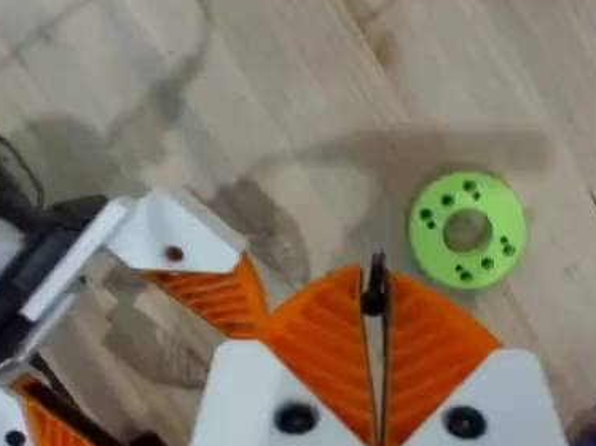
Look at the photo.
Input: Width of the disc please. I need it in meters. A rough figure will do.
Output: 0.09
